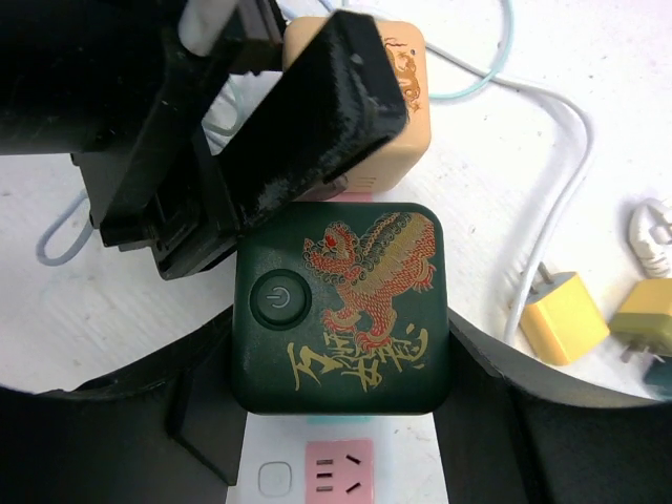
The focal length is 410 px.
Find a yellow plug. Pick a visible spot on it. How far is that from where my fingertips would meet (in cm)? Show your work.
Where the fingertips would meet: pixel (340, 308), depth ≈ 14.9 cm
Yellow plug: pixel (563, 324), depth ≈ 23.8 cm
Forward = object depth - fingertip depth = 23.8 - 14.9 = 8.9 cm
Right of the fingertips ≈ 12.8 cm
Down from the fingertips ≈ 2.1 cm
Total distance = √(forward² + right² + down²) = √(8.9² + 12.8² + 2.1²) = 15.7 cm
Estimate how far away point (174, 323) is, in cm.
22.1
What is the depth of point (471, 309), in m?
0.256
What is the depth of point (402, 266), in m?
0.104
